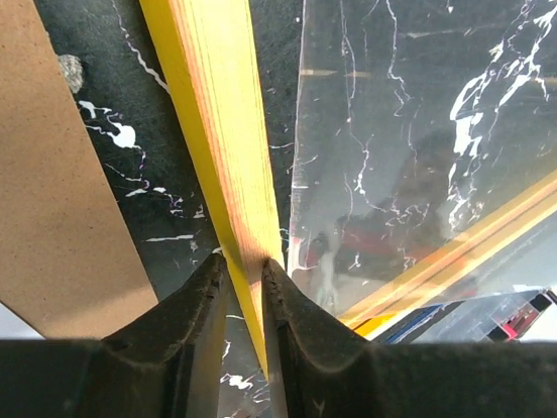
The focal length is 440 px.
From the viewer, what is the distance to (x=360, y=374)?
0.121 feet

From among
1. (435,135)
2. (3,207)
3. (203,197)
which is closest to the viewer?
(3,207)

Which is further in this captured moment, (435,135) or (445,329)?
(445,329)

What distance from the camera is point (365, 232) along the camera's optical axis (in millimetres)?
227

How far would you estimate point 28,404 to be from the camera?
3.0 centimetres

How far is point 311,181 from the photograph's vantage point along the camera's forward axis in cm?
16.7

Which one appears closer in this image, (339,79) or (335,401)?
(335,401)

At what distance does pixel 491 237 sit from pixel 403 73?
228 mm

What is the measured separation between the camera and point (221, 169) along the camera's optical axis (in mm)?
121

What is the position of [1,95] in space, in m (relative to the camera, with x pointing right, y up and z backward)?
(-0.053, 0.022, -0.079)

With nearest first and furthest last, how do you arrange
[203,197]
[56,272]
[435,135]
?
[56,272], [203,197], [435,135]

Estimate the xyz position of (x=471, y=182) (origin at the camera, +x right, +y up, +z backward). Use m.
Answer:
(0.113, 0.016, -0.264)

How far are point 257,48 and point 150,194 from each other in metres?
0.050

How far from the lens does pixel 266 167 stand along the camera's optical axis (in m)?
0.134

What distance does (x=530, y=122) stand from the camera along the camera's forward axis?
0.837ft

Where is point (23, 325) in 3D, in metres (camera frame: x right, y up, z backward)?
(-0.074, -0.034, -0.121)

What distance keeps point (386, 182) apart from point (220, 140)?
11.0 centimetres

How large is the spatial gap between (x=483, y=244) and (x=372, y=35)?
0.251m

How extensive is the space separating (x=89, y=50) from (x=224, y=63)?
3.0 cm

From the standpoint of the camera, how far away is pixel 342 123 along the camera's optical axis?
6.11 inches

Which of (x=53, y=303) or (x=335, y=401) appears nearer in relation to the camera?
(x=335, y=401)

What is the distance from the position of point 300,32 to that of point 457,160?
0.145m

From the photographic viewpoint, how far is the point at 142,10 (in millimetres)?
89
